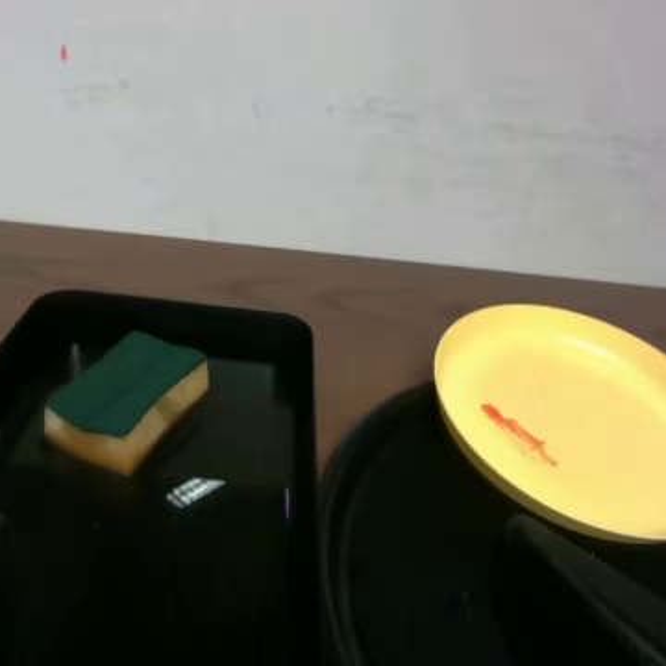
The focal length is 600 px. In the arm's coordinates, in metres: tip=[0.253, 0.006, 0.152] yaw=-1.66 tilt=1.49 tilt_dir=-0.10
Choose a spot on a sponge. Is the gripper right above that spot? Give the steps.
Sponge: at (117, 407)
Where the gripper would land: below the image
Gap right in the image ≈ -0.064 m
Gap up in the image ≈ 0.207 m
Image right, in the arm's axes = (cos(yaw), sin(yaw)) = (cos(-1.66), sin(-1.66)) = (-0.089, -0.996)
Image up, in the arm's axes = (-sin(yaw), cos(yaw)) = (0.996, -0.089)
Move = gap right × image right + gap up × image up = -0.064 × (-0.089, -0.996) + 0.207 × (0.996, -0.089) = (0.212, 0.045) m
New position = tip + move = (0.253, 0.006) + (0.212, 0.045) = (0.465, 0.051) m
Distance to move = √(0.212² + 0.045²) = 0.217 m
Lined up (within 0.02 m)? 0.217 ≥ 0.02, so no
